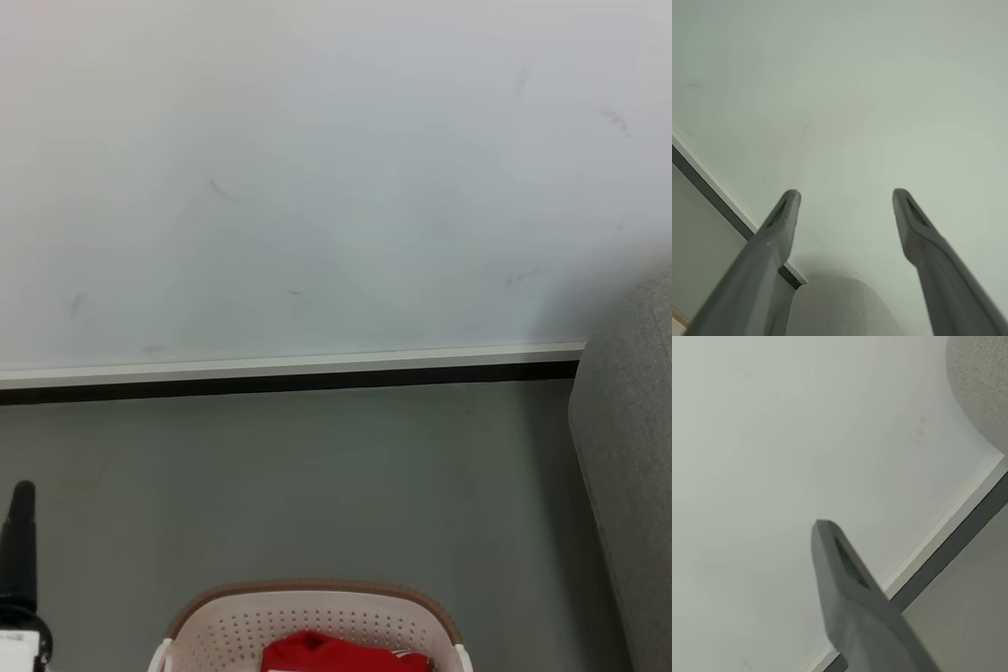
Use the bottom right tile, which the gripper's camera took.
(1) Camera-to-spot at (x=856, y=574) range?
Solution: approx. 9.3cm
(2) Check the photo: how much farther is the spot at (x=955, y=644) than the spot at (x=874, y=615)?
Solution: approx. 63.4cm
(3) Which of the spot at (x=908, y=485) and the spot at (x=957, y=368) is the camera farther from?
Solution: the spot at (x=908, y=485)
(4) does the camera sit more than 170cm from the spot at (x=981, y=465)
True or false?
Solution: false
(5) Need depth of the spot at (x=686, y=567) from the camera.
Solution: approx. 68.2cm
